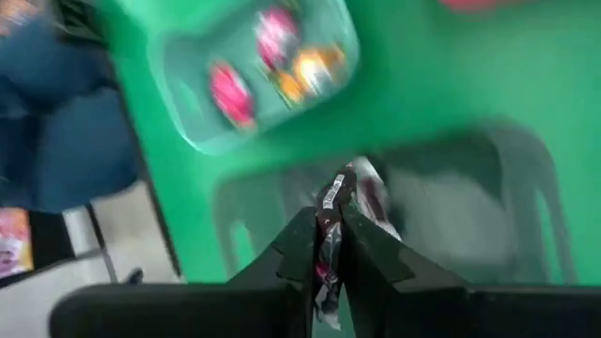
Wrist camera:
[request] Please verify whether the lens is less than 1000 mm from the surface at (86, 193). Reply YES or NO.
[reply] YES.
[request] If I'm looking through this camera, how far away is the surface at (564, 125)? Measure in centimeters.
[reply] 18.6 cm.
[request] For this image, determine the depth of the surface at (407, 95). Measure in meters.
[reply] 0.224 m.
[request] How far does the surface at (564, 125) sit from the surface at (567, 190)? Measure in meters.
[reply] 0.041 m.
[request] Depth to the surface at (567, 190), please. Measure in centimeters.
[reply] 19.0 cm.
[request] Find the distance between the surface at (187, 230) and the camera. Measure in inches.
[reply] 13.8 in.
